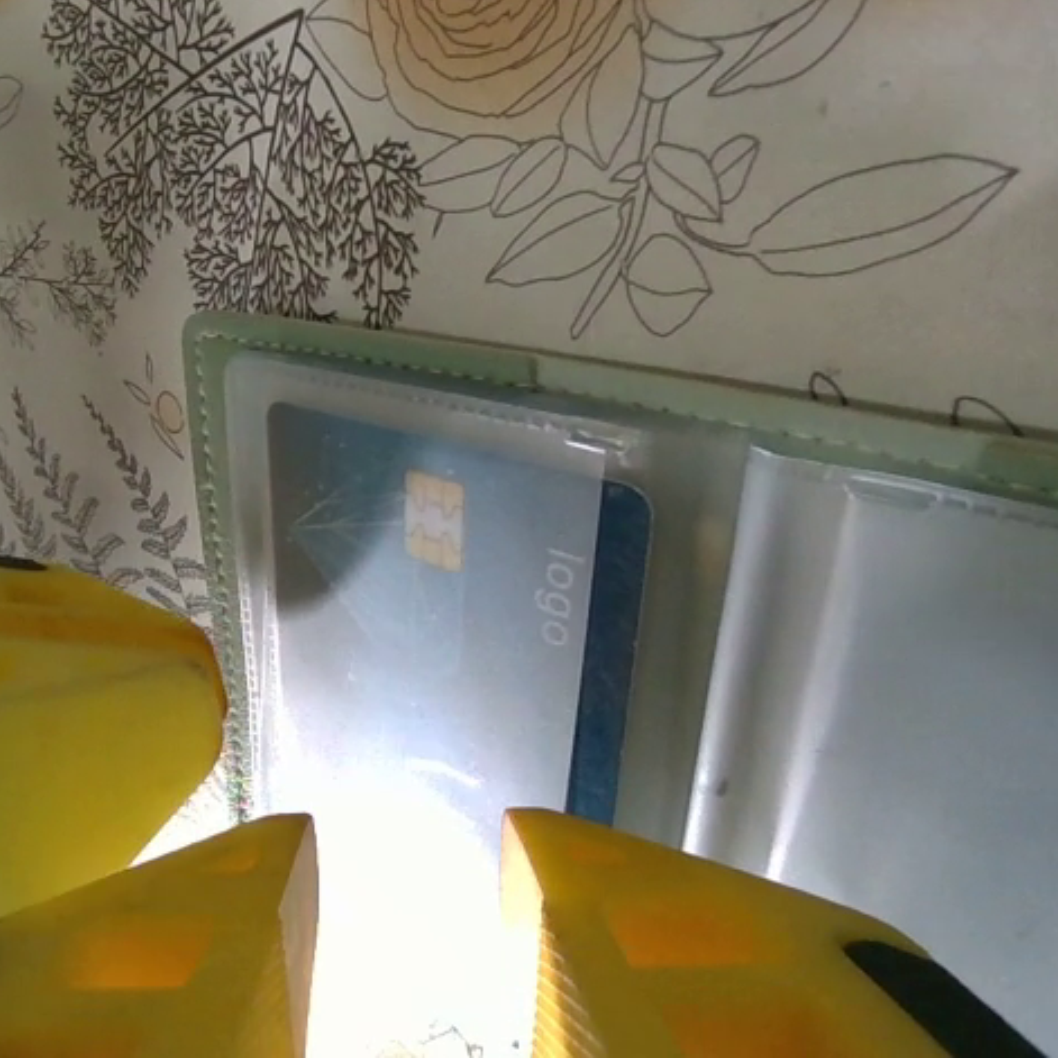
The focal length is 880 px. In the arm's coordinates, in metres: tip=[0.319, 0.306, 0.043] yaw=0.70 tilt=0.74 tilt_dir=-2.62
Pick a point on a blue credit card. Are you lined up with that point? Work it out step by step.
Blue credit card: pixel (427, 598)
Spot straight below the gripper: (539, 752)
Error right in the image: about -0.017 m
Error up in the image: about 0.017 m
Image right, in the arm's axes = (cos(yaw), sin(yaw)) = (cos(0.70), sin(0.70)) = (0.765, 0.644)
Image up, in the arm's axes = (-sin(yaw), cos(yaw)) = (-0.644, 0.765)
Move = error right * image right + error up * image up = -0.017 * (0.765, 0.644) + 0.017 * (-0.644, 0.765) = (-0.024, 0.002) m
Target = tip + move = (0.319, 0.306) + (-0.024, 0.002) = (0.295, 0.308) m
Distance to move = sqrt((-0.024)^2 + 0.002^2) = 0.024 m
Lined up (within 0.02 m)? 0.024 >= 0.02, so no
